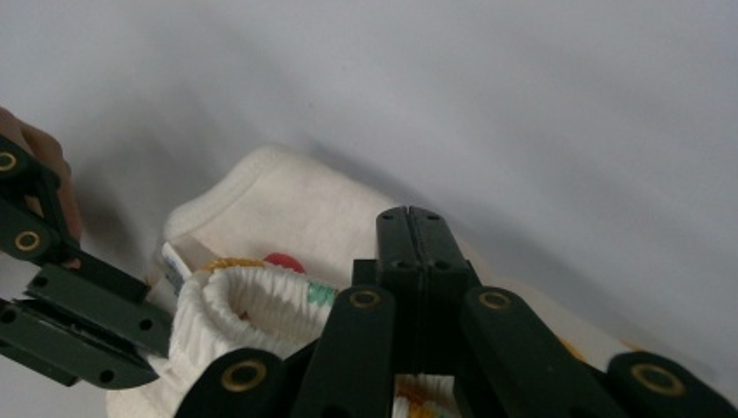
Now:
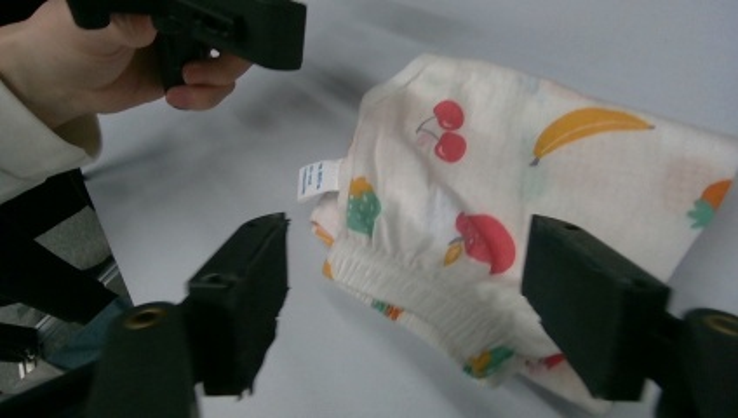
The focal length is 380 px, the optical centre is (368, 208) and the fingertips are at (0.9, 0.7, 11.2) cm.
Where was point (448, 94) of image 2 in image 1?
[284, 243]
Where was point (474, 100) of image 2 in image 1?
[323, 253]
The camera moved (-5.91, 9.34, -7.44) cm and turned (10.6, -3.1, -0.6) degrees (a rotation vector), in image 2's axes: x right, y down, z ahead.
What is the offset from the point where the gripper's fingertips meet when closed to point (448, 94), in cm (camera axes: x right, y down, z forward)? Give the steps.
Same point in image 1: (284, 243)
Lens distortion: small
With the camera's turn undone = (284, 243) rotated by (-10.6, 3.1, 0.6) degrees = (302, 314)
Shift in y = 314 - 94 = 220 px
Pixels from centre = 314 - 208 = 106 px
Depth = (focal length * move down - pixels from centre * move ahead) / shift = (380 * 9.34 - 106 * (-7.44)) / 220 = (3549.2 - (-788.64)) / 220 = 4337.84 / 220 = 19.7 cm
Right of the camera = (x - centre x) * depth / focal length = (448 - 368) * 19.7 / 380 = 4.1 cm
Down from the camera = (y - centre y) * depth / focal length = (94 - 208) * 19.7 / 380 = -5.9 cm
From the fingertips = (right, down, depth) - fingertips = (4.1, -5.9, 19.7) - (0.9, 0.7, 11.2) = (3.2, -6.6, 8.5) cm
Between the fingers? no
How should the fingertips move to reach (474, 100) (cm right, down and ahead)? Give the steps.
Same point in image 1: (323, 253)
Lens distortion: small
With the camera's turn undone = (323, 253) rotated by (-10.6, 3.1, 0.6) degrees = (342, 326)
Shift in y = 326 - 100 = 226 px
Pixels from centre = 326 - 208 = 118 px
Depth = (focal length * move down - pixels from centre * move ahead) / shift = (380 * 9.34 - 118 * (-7.44)) / 226 = (3549.2 - (-877.92)) / 226 = 4427.12 / 226 = 19.6 cm
Right of the camera = (x - centre x) * depth / focal length = (474 - 368) * 19.6 / 380 = 5.5 cm
Down from the camera = (y - centre y) * depth / focal length = (100 - 208) * 19.6 / 380 = -5.6 cm
From the fingertips = (right, down, depth) - fingertips = (5.5, -5.6, 19.6) - (0.9, 0.7, 11.2) = (4.6, -6.3, 8.4) cm
Between the fingers? no
